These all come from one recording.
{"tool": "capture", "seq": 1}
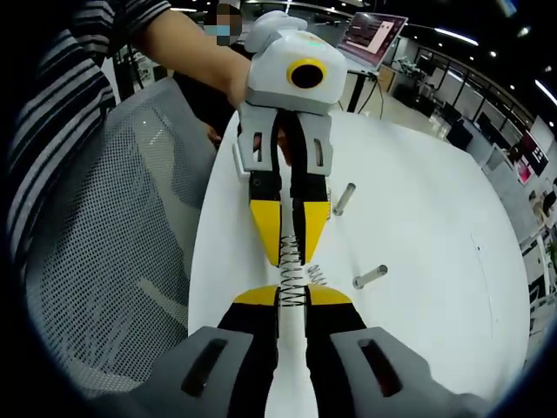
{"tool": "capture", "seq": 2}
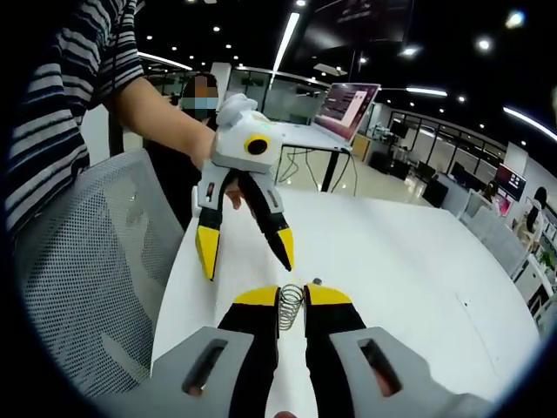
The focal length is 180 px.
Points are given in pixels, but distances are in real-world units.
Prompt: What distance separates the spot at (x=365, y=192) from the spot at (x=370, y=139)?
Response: Around 220.2cm.

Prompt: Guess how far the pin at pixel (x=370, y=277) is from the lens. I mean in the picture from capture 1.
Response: Around 17.3cm.

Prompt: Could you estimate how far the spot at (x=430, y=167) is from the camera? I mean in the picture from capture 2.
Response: Around 358.5cm.

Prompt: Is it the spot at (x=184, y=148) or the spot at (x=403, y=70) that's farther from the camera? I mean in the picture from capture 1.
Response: The spot at (x=403, y=70).

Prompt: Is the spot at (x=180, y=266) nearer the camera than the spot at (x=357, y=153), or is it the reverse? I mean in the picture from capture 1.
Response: The spot at (x=180, y=266).

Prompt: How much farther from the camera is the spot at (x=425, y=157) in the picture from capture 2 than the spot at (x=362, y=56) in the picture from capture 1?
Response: 334.1cm.

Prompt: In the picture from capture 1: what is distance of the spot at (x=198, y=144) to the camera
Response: Around 27.8cm.

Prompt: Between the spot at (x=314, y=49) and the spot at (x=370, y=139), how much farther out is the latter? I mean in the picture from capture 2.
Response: Around 97.0cm.

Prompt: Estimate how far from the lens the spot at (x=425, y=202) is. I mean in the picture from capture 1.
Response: Around 31.1cm.

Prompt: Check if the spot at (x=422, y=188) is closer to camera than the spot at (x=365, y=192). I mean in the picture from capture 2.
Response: No.

